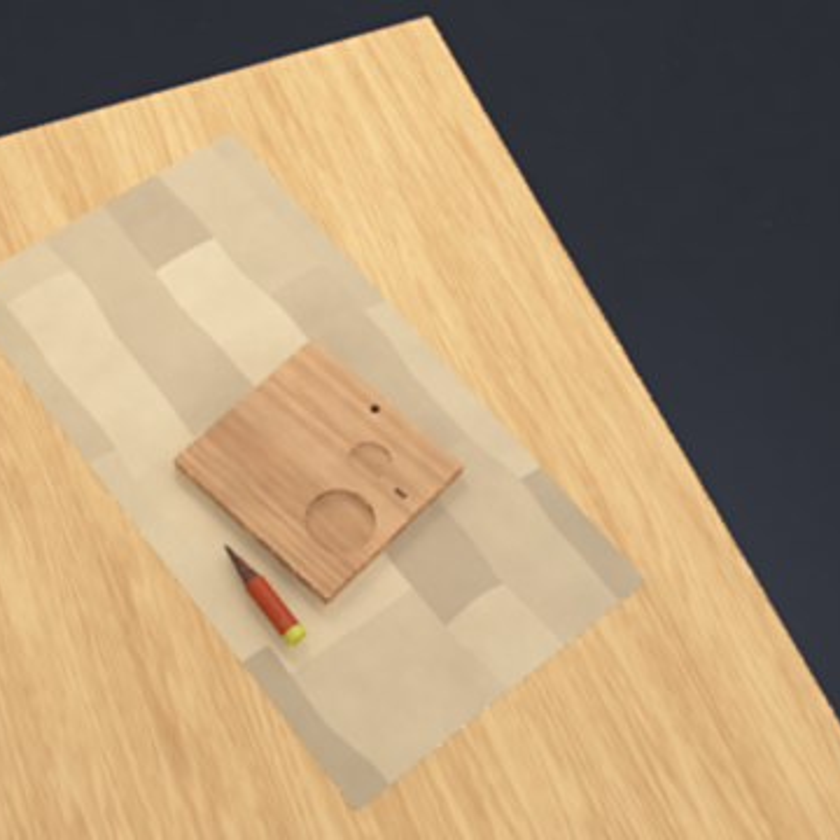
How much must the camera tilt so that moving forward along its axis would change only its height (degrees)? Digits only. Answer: 28
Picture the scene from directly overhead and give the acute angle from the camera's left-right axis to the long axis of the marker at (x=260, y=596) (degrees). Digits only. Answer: 51
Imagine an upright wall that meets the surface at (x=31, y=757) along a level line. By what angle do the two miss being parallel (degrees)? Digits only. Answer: 90
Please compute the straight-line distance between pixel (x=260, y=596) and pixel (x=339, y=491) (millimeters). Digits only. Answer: 103
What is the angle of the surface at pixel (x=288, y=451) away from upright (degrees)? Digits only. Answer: 90
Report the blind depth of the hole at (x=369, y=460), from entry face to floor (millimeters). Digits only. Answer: 5
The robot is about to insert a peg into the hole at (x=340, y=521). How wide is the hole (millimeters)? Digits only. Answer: 52
